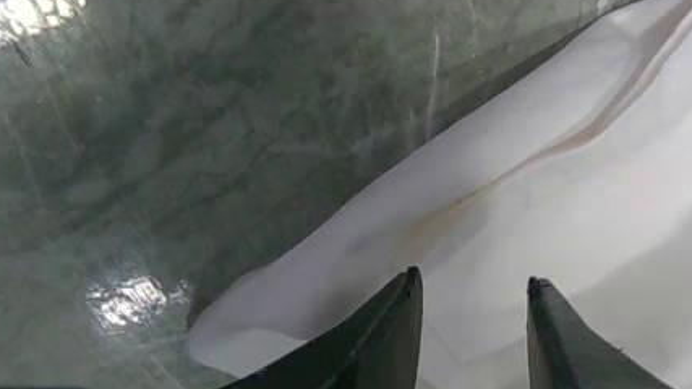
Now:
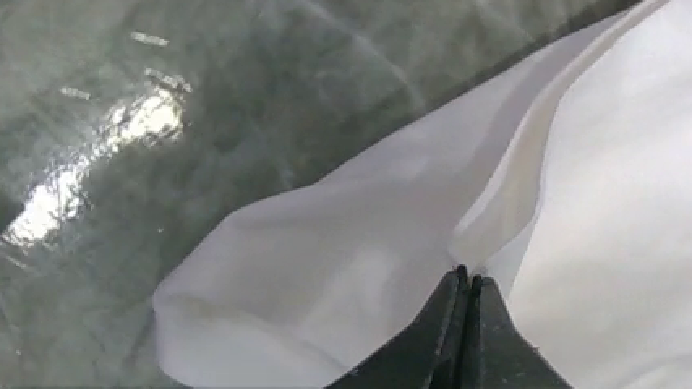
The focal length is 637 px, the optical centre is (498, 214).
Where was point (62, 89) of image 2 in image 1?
out of view
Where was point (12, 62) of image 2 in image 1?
out of view
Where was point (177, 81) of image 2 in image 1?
out of view
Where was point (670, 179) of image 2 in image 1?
out of view
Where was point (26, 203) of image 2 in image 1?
out of view
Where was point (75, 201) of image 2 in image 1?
out of view
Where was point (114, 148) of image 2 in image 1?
out of view
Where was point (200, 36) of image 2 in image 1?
out of view
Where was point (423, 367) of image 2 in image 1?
on the gripper
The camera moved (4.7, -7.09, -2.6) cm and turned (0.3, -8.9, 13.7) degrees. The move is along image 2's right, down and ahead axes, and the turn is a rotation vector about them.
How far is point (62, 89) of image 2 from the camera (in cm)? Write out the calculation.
Same point in image 1: out of view, so can't triangulate
Depth by eye ~ 16.1 cm
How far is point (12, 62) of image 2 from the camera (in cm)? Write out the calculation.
Same point in image 1: out of view, so can't triangulate
Depth by eye ~ 15.6 cm
